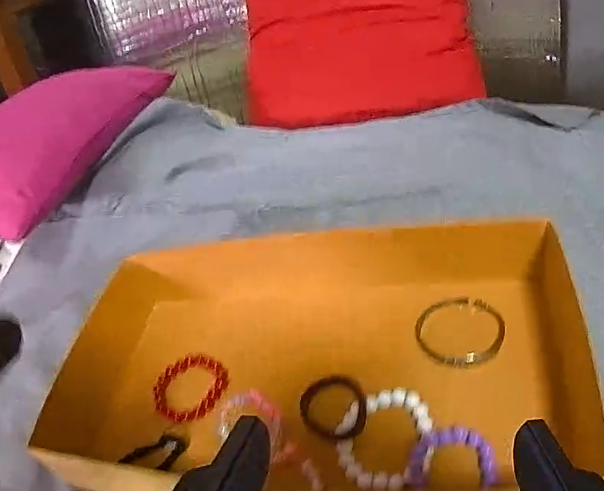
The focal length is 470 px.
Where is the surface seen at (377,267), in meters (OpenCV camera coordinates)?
(0.059, 0.017, 0.363)

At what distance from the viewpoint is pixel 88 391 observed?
1.149 feet

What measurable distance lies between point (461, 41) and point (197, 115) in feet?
1.445

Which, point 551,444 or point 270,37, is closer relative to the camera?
point 551,444

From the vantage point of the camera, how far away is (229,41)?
95.2 centimetres

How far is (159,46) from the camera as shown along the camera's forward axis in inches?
38.17

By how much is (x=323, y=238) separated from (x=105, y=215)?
1.276ft

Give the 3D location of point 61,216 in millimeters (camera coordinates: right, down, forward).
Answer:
(-357, -51, 632)

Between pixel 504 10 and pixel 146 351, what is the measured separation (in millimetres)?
851

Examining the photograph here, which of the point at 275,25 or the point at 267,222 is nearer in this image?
the point at 267,222

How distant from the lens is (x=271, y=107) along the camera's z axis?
77.6 centimetres

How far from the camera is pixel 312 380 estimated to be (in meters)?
0.328

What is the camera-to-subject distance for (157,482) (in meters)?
0.240

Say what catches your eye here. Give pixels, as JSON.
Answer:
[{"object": "purple beaded bracelet", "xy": [451, 450]}, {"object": "white beaded bracelet", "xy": [384, 439]}, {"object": "dark brown ring-shaped band", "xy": [332, 406]}]

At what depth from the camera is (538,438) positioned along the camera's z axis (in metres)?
0.089

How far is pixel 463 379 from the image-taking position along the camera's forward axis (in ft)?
0.953

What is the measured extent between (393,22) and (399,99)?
0.146 metres

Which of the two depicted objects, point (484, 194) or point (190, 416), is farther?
point (484, 194)
